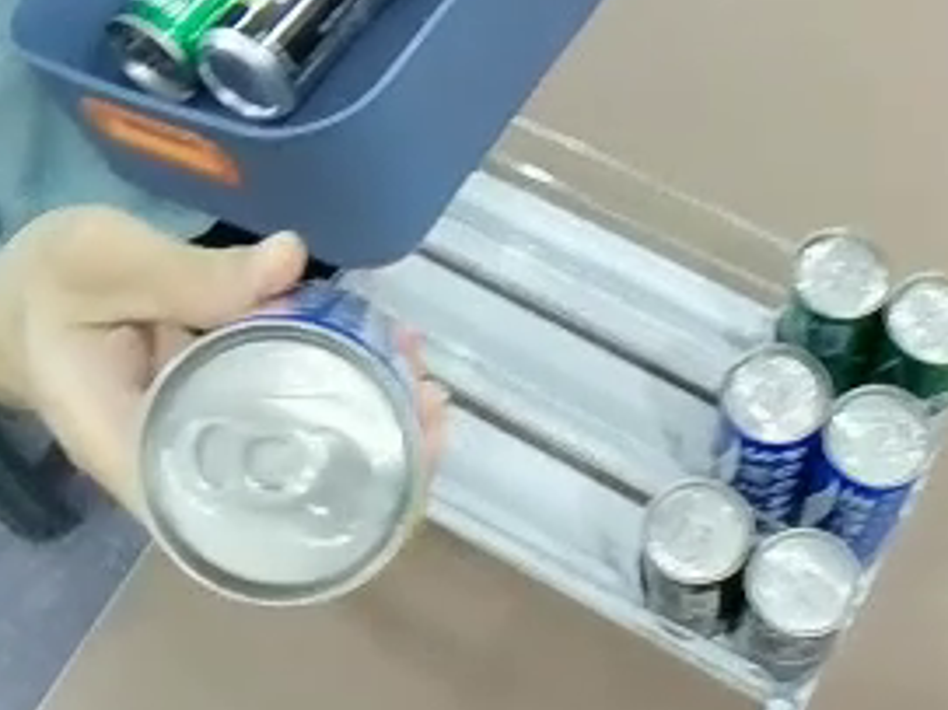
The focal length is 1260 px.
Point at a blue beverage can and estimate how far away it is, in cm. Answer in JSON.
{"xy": [876, 449], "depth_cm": 56.9}
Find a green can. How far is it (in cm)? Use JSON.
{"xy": [837, 292], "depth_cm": 60.5}
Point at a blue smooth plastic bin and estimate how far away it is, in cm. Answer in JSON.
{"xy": [348, 159], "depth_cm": 44.0}
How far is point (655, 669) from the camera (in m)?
0.68
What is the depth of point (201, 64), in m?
0.51
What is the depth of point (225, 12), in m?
0.50
